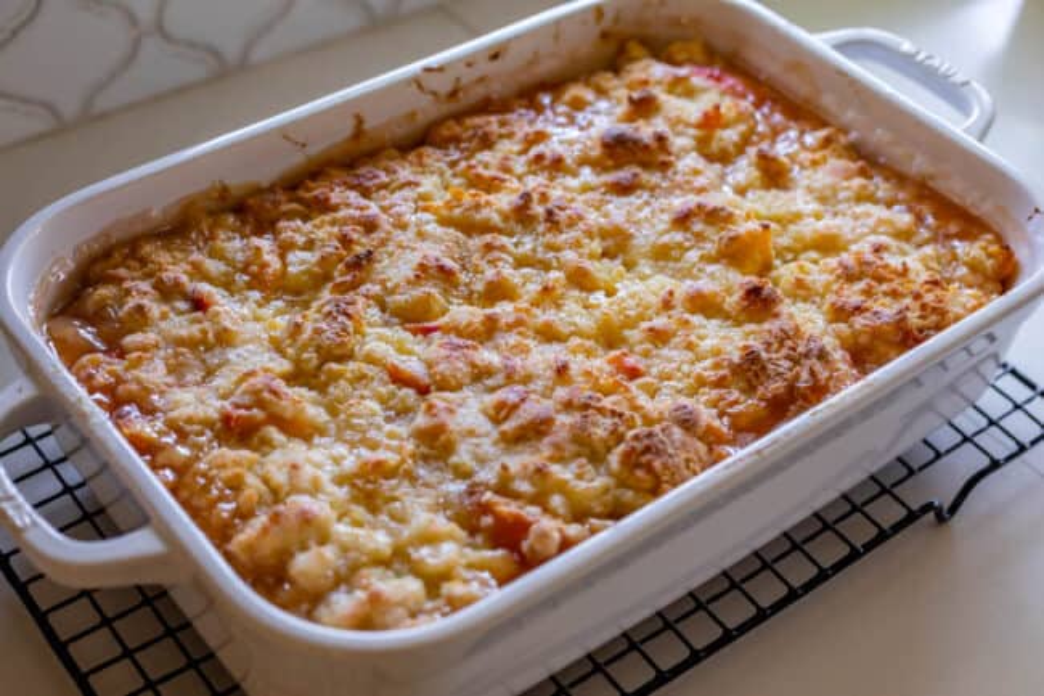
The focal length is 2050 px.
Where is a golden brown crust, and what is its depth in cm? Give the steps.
Position in the image: (514, 331)
Edges: (129, 436), (972, 219)
Size in the image = √((972 - 129)² + (436 - 219)²) = 870 px
Actual size ≈ 29.2 cm
Distance = focal length · actual size / size in the image = 2050 · 29.2 / 870 = 68.8 cm
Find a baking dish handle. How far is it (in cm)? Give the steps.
Position in the image: (919, 73)
Edges: (823, 32), (993, 114)
Size in the image = √((993 - 823)² + (114 - 32)²) = 189 px
Actual size ≈ 7.2 cm
Distance = focal length · actual size / size in the image = 2050 · 7.2 / 189 = 78.1 cm
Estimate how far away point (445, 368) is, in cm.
66.6
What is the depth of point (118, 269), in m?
0.69
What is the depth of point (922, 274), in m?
0.71
